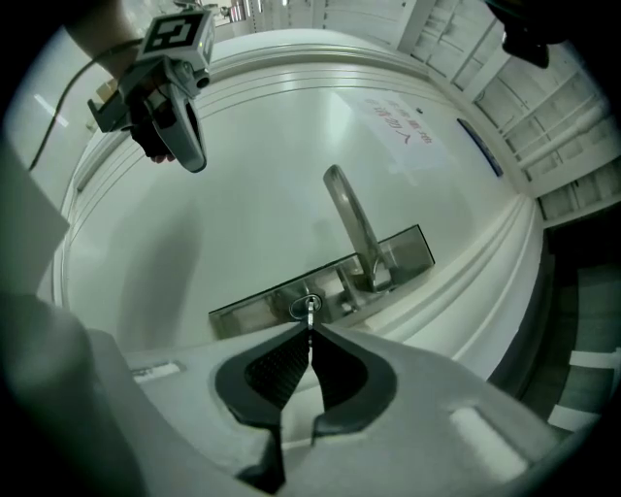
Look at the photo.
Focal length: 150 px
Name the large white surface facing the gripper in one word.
Door
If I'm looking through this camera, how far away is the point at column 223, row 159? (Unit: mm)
213 millimetres
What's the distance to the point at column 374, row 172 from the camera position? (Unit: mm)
220 millimetres
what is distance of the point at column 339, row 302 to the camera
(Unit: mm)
170 millimetres
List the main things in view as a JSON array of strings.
["door", "lever handle", "metal plate", "key", "white notice with red writing", "gripper jaws", "second gripper with a black and white marker"]
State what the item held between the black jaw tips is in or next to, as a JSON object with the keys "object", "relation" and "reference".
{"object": "key", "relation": "in", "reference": "keyhole of the metal plate"}
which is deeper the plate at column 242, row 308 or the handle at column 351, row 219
the plate
